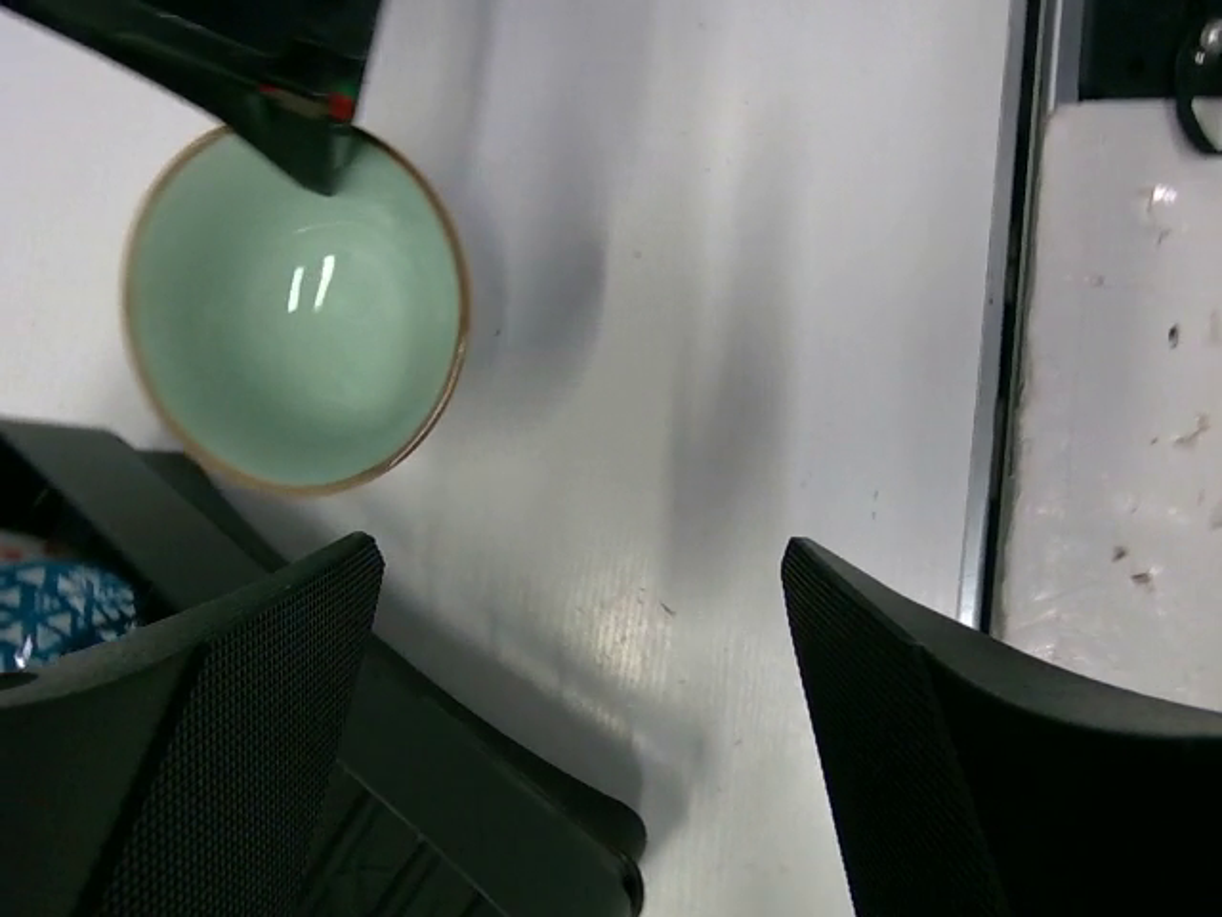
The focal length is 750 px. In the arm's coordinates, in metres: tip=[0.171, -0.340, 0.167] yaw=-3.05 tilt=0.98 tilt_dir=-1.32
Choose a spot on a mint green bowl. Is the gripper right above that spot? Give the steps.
Mint green bowl: at (298, 316)
Where the gripper would land: (681, 539)
Error right in the picture ≈ -0.135 m
Error up in the picture ≈ 0.081 m
Picture right, in the arm's axes = (cos(yaw), sin(yaw)) = (cos(-3.05), sin(-3.05)) = (-0.996, -0.091)
Picture up, in the arm's axes = (-sin(yaw), cos(yaw)) = (0.091, -0.996)
Move = error right * picture right + error up * picture up = -0.135 * (-0.996, -0.091) + 0.081 * (0.091, -0.996) = (0.142, -0.068) m
Target = tip + move = (0.171, -0.340) + (0.142, -0.068) = (0.313, -0.408) m
Distance to move = sqrt(0.142^2 + (-0.068)^2) = 0.157 m
Lined up (within 0.02 m)? 0.157 >= 0.02, so no
